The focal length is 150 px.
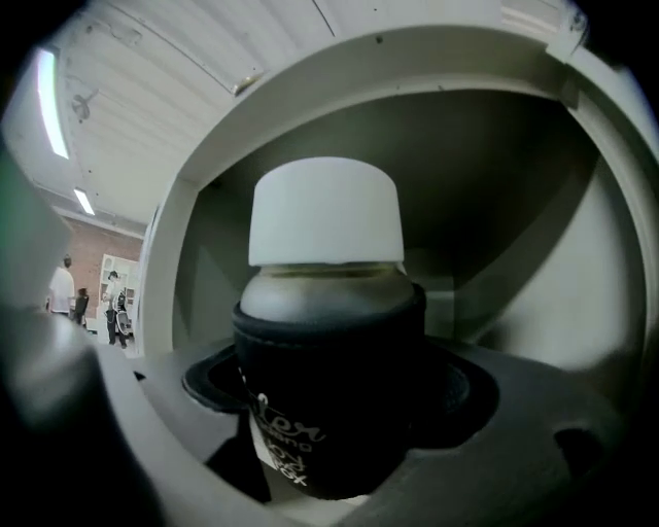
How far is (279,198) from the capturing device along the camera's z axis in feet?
0.266

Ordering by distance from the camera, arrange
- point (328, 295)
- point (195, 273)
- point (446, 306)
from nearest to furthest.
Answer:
point (328, 295)
point (195, 273)
point (446, 306)

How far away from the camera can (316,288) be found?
7.6 cm

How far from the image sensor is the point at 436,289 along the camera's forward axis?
0.337 meters

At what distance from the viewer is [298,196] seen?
0.255ft

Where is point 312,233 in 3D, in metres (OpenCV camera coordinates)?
(-0.009, -0.013, 0.076)

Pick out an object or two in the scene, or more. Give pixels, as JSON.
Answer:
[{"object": "cup", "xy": [327, 339]}]

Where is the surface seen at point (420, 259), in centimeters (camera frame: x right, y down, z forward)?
(22.6, 0.0, 36.0)

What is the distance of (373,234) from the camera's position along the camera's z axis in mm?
84

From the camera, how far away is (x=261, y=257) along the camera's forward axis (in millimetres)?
87

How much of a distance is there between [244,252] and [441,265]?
41.2 cm

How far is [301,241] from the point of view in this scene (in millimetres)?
77

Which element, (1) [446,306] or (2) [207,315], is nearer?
(2) [207,315]

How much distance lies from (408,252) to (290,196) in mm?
371

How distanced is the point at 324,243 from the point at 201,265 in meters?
0.147

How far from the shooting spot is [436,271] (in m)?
0.341

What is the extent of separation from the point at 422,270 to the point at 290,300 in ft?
1.235

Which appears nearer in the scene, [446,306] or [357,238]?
[357,238]
